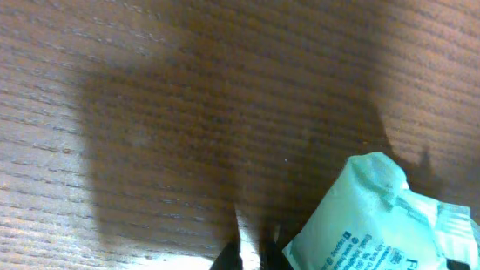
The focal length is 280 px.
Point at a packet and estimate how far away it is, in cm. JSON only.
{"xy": [381, 253], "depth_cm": 8.1}
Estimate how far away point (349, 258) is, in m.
0.082
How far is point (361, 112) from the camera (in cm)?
8.8
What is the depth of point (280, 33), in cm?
7.7
